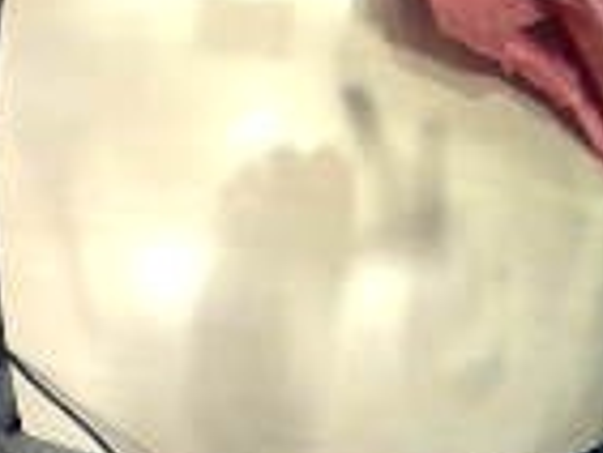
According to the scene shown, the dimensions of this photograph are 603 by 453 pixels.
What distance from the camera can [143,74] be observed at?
0.646 feet

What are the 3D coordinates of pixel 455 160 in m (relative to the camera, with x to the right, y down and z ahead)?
(0.106, -0.045, 0.222)

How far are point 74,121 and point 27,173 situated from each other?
5.9 centimetres

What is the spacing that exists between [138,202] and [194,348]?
112 millimetres

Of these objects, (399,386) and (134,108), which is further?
(399,386)

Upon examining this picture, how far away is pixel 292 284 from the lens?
0.21 meters

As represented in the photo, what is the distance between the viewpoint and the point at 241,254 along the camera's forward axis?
0.21 m

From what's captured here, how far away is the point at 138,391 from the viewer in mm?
205

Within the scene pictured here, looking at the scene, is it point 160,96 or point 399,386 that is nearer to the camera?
point 160,96

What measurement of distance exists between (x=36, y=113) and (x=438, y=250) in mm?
313

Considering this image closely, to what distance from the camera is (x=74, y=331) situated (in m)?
0.20

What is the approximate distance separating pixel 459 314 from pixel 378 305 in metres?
0.06

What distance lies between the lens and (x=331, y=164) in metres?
0.21

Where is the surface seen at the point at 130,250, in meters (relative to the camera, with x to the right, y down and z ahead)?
(-0.117, 0.015, 0.201)

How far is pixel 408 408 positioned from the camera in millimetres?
227

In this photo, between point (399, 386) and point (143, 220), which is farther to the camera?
point (399, 386)

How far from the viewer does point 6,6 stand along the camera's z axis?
178mm

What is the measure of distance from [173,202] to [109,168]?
55 mm

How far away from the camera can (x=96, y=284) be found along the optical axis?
0.20 meters

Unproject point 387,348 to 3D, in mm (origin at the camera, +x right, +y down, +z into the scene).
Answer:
(63, 81, 222)

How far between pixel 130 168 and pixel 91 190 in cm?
3.5
